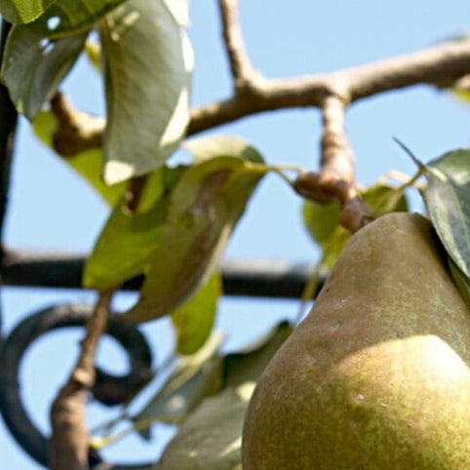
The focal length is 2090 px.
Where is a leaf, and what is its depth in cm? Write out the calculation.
Pixel: (196, 231)
Opposite edges: (143, 321), (245, 143)
Size in pixels = √((245 - 143)² + (321 - 143)²) = 205 px
Real size ≈ 6.6 cm
Depth = focal length × real size / size in pixels = 2090 × 6.6 / 205 = 67.3 cm
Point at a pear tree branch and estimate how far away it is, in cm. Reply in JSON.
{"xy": [330, 82], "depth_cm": 75.3}
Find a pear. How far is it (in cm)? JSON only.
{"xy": [382, 417], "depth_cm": 52.5}
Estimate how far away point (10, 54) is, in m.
0.602
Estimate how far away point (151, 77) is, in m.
0.639
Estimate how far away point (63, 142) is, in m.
0.744
